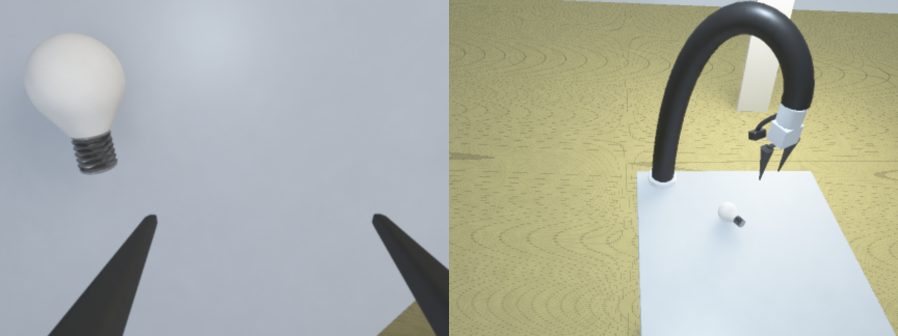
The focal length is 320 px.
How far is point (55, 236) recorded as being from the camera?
287mm

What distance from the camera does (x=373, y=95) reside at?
223 mm

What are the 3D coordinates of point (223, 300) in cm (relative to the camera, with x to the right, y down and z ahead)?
(-0.1, 12.4, 31.1)

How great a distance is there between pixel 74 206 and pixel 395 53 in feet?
0.89

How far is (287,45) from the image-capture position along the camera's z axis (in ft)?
0.69

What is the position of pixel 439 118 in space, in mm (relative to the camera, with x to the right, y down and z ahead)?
(154, -36, 227)

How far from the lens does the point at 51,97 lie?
0.577ft

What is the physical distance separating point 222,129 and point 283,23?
0.277 feet

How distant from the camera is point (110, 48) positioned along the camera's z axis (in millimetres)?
217

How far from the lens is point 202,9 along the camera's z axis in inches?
8.02

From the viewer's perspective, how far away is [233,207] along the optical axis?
267 millimetres

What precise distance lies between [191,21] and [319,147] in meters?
0.13

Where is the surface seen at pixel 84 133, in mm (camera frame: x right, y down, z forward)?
(-86, -21, 199)

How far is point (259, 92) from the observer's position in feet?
0.74

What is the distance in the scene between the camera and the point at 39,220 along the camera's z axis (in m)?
0.28

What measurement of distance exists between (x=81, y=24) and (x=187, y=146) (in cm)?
11.0
